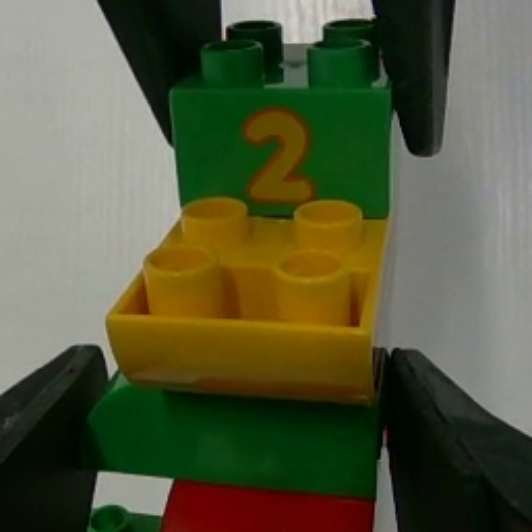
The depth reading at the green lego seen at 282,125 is 11.7 cm.
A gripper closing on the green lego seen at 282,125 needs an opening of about 3.2 cm.
